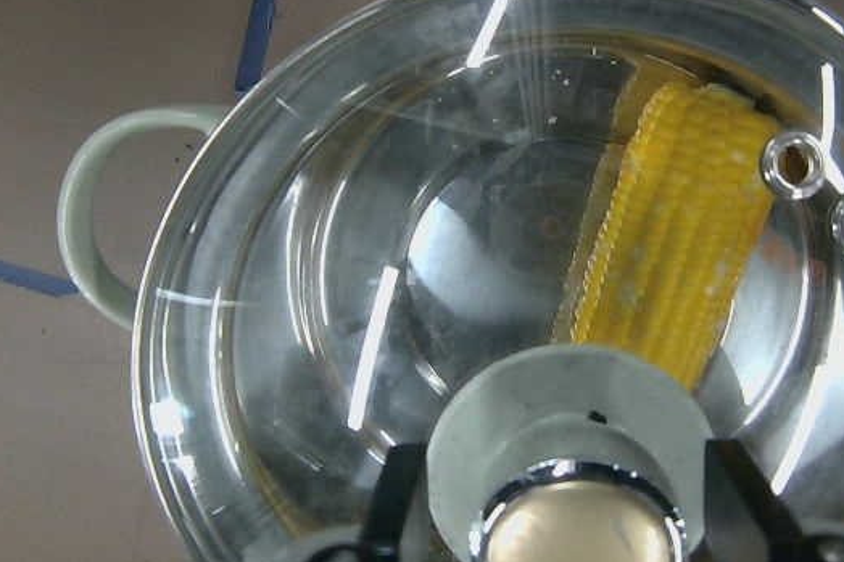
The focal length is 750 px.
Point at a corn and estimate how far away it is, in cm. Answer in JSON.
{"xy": [675, 240], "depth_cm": 23.5}
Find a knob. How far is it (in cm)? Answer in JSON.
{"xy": [580, 548], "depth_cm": 14.8}
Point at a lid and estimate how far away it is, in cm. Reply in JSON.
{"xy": [313, 306], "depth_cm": 25.4}
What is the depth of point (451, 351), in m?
0.291
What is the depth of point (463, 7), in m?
0.187
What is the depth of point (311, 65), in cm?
18.8
